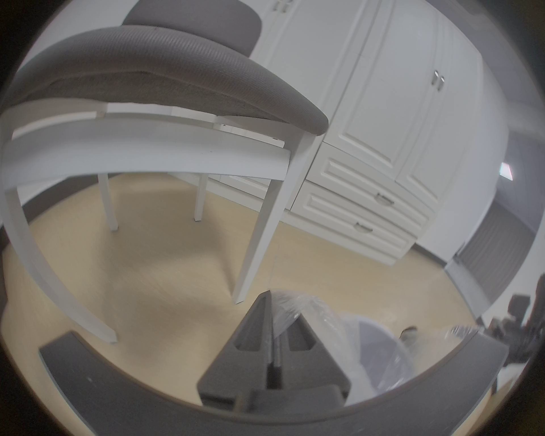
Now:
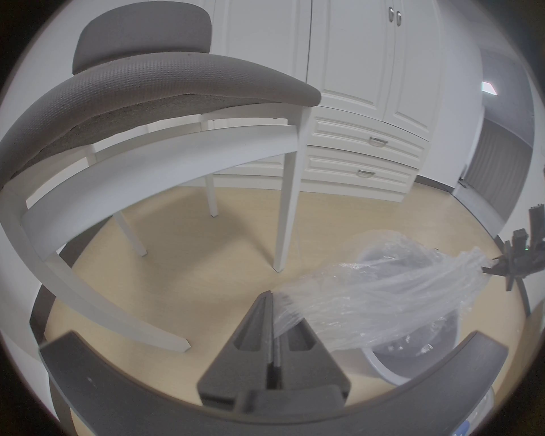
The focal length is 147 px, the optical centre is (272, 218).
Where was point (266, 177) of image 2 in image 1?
[262, 201]
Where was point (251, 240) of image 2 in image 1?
[221, 259]
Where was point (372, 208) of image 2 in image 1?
[360, 264]
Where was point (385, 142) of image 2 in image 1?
[391, 201]
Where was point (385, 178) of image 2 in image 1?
[381, 238]
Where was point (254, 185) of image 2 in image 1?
[249, 205]
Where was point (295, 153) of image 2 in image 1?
[282, 181]
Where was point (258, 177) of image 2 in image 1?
[255, 198]
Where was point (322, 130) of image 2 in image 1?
[332, 172]
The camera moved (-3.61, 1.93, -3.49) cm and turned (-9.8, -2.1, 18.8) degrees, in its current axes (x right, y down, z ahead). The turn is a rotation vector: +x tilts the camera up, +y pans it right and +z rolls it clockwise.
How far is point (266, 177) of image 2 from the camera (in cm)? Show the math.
Match in image 1: (262, 201)
Lens distortion: small
Corrected for the turn = (262, 201) rotated by (9.8, 2.1, -18.8) degrees = (258, 179)
Disparity in x = 258 − 266 = -8 px, too small to triangulate
Depth ≈ 77.7 cm
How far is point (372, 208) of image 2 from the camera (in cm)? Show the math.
Match in image 1: (360, 264)
Lens distortion: too large to triangulate
Depth ≈ 74.0 cm
